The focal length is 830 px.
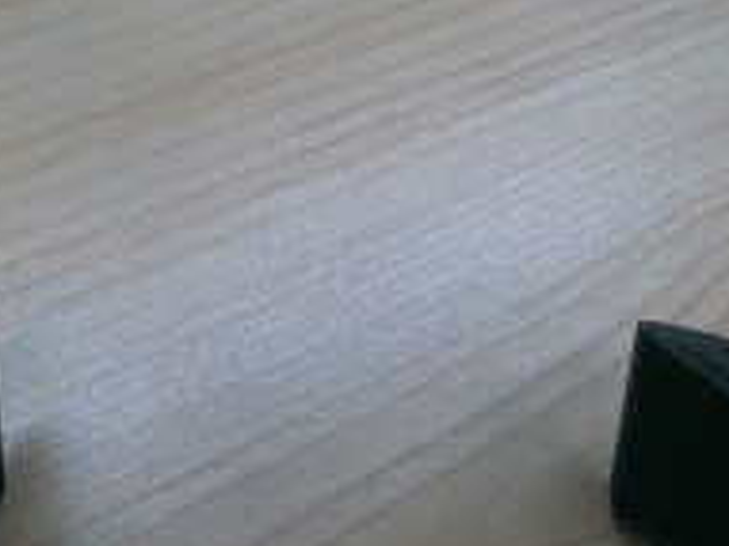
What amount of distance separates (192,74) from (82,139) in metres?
0.02

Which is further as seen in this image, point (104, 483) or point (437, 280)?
point (437, 280)

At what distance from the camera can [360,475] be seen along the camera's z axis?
0.349ft

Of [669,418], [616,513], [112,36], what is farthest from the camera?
[112,36]

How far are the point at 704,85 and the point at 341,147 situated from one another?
0.06 metres

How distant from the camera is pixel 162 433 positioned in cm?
10.6

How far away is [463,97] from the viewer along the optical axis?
141mm

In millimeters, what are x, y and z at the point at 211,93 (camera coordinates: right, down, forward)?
(-25, -29, 134)

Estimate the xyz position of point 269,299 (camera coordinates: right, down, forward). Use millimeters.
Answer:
(-14, 4, 117)

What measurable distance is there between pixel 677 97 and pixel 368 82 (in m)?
0.05

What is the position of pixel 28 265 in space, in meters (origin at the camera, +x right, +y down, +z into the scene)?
(-0.049, -0.001, 0.114)

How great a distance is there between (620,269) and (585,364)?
1.7 centimetres

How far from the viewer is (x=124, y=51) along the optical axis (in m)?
0.14

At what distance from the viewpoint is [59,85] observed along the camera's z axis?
132 millimetres

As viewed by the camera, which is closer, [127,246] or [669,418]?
[669,418]

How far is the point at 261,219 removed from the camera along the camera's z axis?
0.12m

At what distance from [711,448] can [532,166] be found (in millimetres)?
63

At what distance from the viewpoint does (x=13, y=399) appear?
105 mm

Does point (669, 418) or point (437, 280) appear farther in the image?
point (437, 280)

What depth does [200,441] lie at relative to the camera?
0.347 feet

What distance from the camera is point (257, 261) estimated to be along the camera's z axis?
0.394 ft

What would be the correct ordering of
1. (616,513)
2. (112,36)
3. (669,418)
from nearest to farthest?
(669,418) < (616,513) < (112,36)
